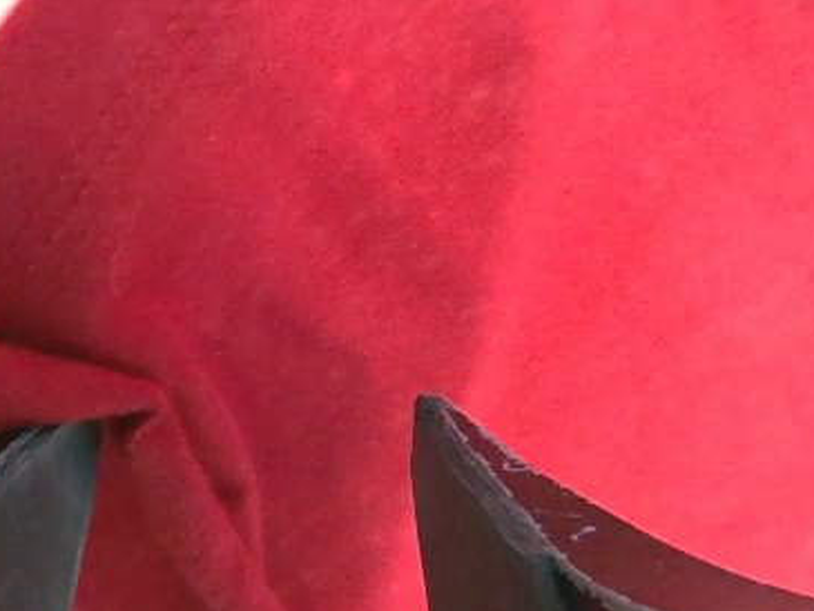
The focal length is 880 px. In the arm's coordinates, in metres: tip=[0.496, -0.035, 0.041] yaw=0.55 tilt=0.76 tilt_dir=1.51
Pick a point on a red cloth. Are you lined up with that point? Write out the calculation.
Red cloth: at (551, 99)
Spot straight below the gripper: (218, 381)
Gap right in the image ~ 0.069 m
Gap up in the image ~ 0.051 m
Image right, in the arm's axes = (cos(yaw), sin(yaw)) = (cos(0.55), sin(0.55)) = (0.853, 0.523)
Image up, in the arm's axes = (-sin(yaw), cos(yaw)) = (-0.523, 0.853)
Move = gap right * image right + gap up * image up = 0.069 * (0.853, 0.523) + 0.051 * (-0.523, 0.853) = (0.032, 0.080) m
New position = tip + move = (0.496, -0.035) + (0.032, 0.080) = (0.528, 0.045) m
Distance to move = sqrt(0.032**2 + 0.080**2) = 0.086 m
Lined up (within 0.02 m)? 0.086 >= 0.02, so no
